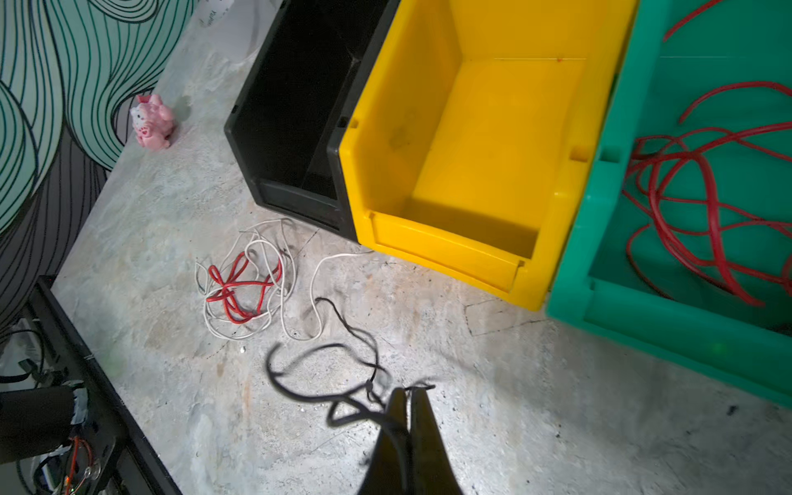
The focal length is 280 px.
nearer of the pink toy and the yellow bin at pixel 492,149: the yellow bin
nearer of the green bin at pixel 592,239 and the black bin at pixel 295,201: the green bin
